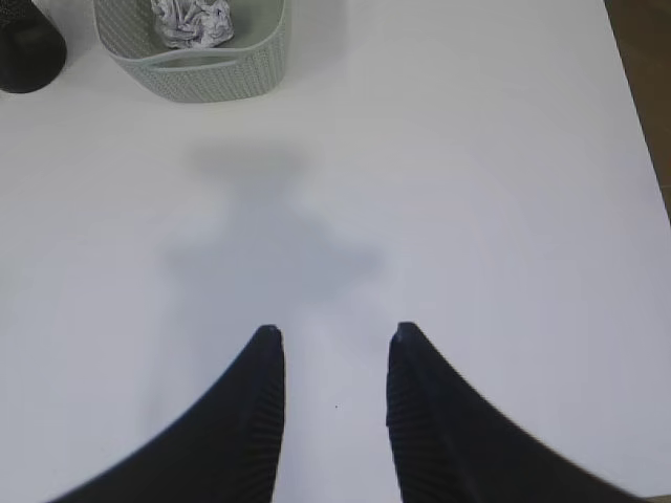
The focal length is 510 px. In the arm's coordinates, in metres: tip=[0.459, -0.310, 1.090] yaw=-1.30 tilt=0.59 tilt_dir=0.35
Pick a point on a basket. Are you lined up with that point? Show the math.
Basket: at (243, 68)
Going straight down, the gripper lands at: (347, 323)
Gap right in the image: about -0.079 m
Gap up in the image: about 0.204 m
Image right, in the arm's axes = (cos(yaw), sin(yaw)) = (cos(-1.30), sin(-1.30)) = (0.267, -0.964)
Image up, in the arm's axes = (-sin(yaw), cos(yaw)) = (0.964, 0.267)
Move = gap right * image right + gap up * image up = -0.079 * (0.267, -0.964) + 0.204 * (0.964, 0.267) = (0.176, 0.131) m
New position = tip + move = (0.459, -0.310) + (0.176, 0.131) = (0.635, -0.179) m
Length of the move = sqrt(0.176^2 + 0.131^2) = 0.219 m
Lined up (within 0.02 m)? 0.219 >= 0.02, so no
